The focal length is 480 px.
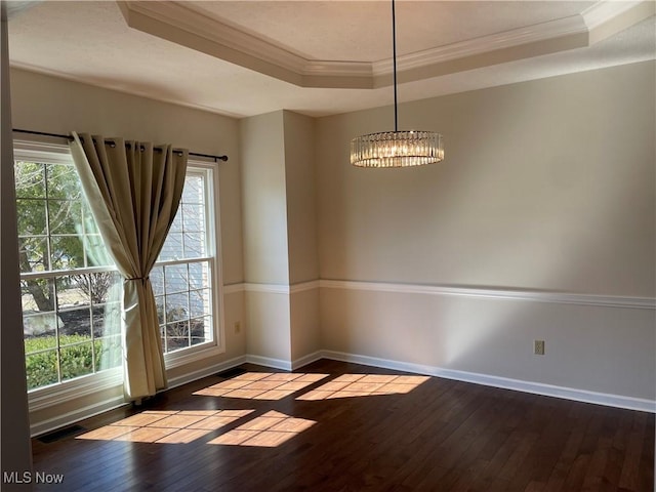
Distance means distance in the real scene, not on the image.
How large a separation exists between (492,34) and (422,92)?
0.87m

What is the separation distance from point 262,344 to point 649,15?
4.02m

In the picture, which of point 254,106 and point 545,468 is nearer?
point 545,468

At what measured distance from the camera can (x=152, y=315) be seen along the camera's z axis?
3848 millimetres

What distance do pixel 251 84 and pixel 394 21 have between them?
1359mm

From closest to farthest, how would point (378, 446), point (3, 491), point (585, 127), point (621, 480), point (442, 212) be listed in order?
point (3, 491)
point (621, 480)
point (378, 446)
point (585, 127)
point (442, 212)

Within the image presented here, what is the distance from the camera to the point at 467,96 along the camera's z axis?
13.3 ft

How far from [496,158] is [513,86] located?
0.58m

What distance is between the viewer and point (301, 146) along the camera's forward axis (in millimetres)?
4766

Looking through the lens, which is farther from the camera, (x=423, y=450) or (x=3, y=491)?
(x=423, y=450)

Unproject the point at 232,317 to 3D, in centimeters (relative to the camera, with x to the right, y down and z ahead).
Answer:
(-97, 72, 481)

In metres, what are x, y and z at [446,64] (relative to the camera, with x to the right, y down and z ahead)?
(0.90, -1.38, 3.61)

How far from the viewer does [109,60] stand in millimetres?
3121

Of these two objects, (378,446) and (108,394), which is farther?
(108,394)

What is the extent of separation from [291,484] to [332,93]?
2999 mm

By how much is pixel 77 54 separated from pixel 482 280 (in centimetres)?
343

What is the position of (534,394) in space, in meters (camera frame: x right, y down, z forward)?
(1.65, 1.19, 3.81)

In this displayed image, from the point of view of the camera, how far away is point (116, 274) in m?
3.80

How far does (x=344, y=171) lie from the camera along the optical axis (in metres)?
4.77

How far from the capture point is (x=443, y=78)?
12.1 feet

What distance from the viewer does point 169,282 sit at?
4281 millimetres

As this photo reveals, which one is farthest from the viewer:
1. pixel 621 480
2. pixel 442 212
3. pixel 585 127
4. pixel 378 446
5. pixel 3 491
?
pixel 442 212

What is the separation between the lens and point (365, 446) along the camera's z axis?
120 inches
